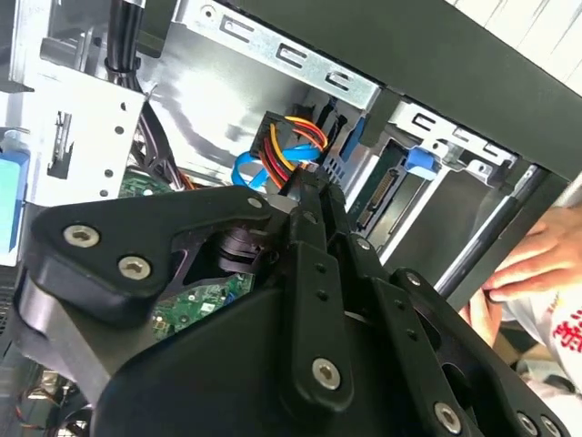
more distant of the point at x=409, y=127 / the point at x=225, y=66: The point at x=225, y=66
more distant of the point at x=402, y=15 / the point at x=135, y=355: The point at x=402, y=15
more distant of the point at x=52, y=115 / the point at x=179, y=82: The point at x=179, y=82
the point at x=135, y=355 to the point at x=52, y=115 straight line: 11.6 cm
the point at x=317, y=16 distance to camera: 12.9 cm
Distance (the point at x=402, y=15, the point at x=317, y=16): 3.3 cm
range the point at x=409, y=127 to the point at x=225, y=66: 18.2 cm
